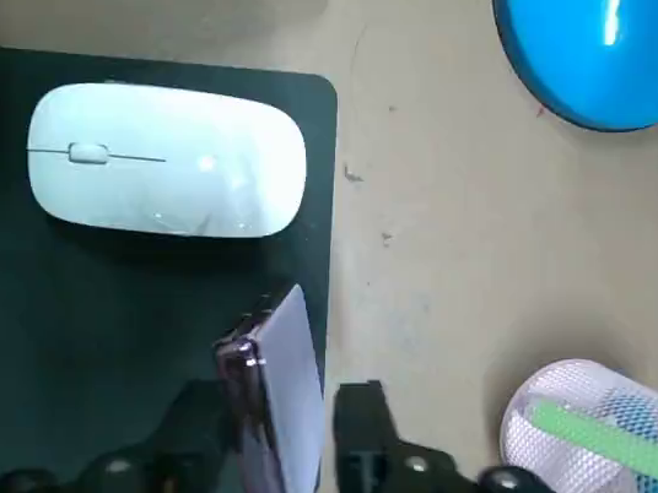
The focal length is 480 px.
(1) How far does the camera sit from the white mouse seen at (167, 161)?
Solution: Its depth is about 185 mm.
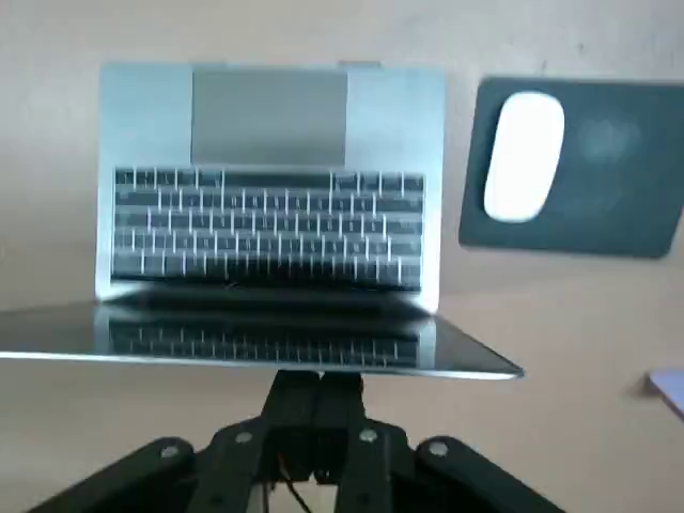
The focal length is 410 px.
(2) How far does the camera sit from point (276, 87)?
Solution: Its depth is about 351 mm.
